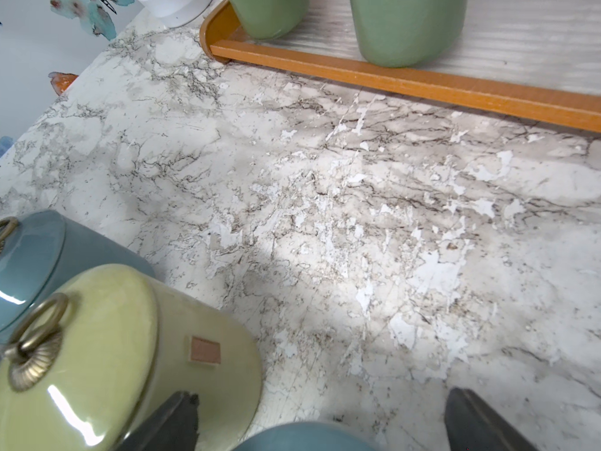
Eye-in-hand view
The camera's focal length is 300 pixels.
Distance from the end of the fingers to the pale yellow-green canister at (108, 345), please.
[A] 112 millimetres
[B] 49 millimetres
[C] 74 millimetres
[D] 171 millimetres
[C]

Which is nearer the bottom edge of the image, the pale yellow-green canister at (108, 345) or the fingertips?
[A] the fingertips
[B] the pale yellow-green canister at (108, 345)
[A]

